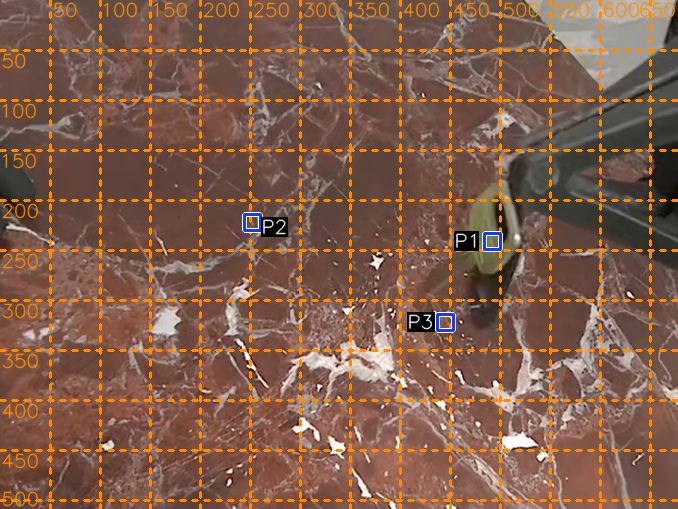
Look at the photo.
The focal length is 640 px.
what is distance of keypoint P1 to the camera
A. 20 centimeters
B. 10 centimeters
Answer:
A
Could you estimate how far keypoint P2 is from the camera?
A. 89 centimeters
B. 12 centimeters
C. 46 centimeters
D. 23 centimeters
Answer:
C
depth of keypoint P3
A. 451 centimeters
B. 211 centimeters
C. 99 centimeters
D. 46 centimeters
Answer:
D
